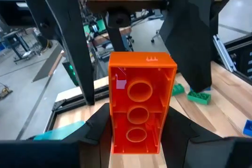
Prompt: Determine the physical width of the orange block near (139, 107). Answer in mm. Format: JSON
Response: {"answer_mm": 32}

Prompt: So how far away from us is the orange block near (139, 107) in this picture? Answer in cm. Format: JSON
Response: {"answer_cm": 9.0}

